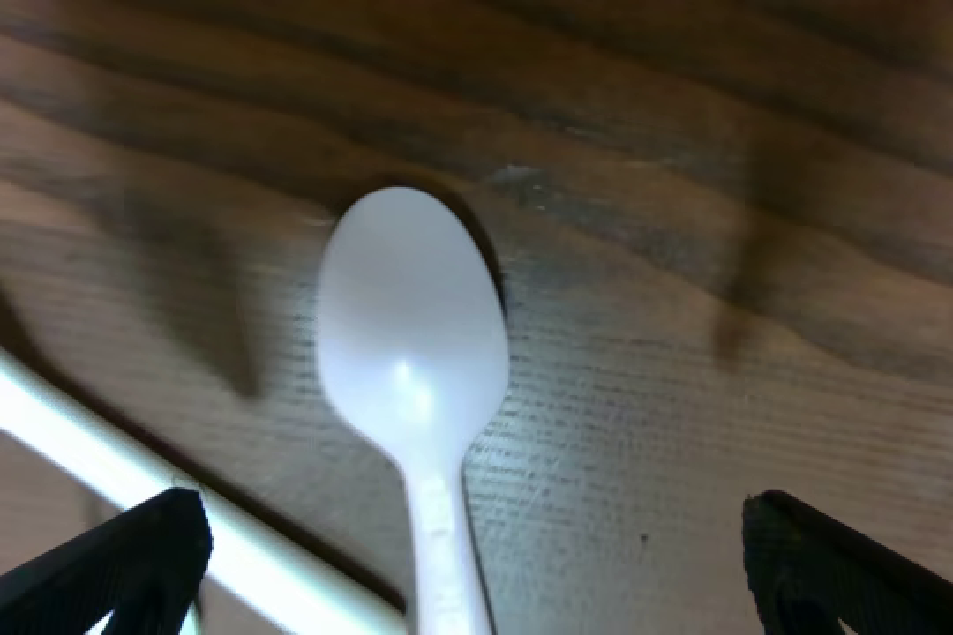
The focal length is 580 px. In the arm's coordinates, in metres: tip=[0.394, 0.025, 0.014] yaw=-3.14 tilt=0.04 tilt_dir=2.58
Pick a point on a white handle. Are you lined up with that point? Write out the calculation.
White handle: pixel (449, 581)
Going straight down, the gripper lands at: (458, 448)
Offset right in the image ≈ -0.002 m
Offset up in the image ≈ -0.045 m
Image right, in the arm's axes = (cos(yaw), sin(yaw)) = (cos(-3.14), sin(-3.14)) = (-1.000, -0.002)
Image up, in the arm's axes = (-sin(yaw), cos(yaw)) = (0.002, -1.000)
Move = offset right × image right + offset up × image up = -0.002 × (-1.000, -0.002) + (-0.045) × (0.002, -1.000) = (0.002, 0.045) m
Target = tip + move = (0.394, 0.025) + (0.002, 0.045) = (0.396, 0.070) m
Length of the move = √(0.002² + 0.045²) = 0.045 m
Lined up (within 0.02 m)? 0.045 ≥ 0.02, so no
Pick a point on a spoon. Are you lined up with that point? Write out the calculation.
Spoon: pixel (413, 351)
Going straight down, the gripper lands at: (458, 448)
Offset right in the image ≈ -0.008 m
Offset up in the image ≈ 0.023 m
Image right, in the arm's axes = (cos(yaw), sin(yaw)) = (cos(-3.14), sin(-3.14)) = (-1.000, -0.002)
Image up, in the arm's axes = (-sin(yaw), cos(yaw)) = (0.002, -1.000)
Move = offset right × image right + offset up × image up = -0.008 × (-1.000, -0.002) + 0.023 × (0.002, -1.000) = (0.008, -0.023) m
Target = tip + move = (0.394, 0.025) + (0.008, -0.023) = (0.402, 0.002) m
Length of the move = √(0.008² + (-0.023)²) = 0.024 m
Lined up (within 0.02 m)? 0.024 ≥ 0.02, so no
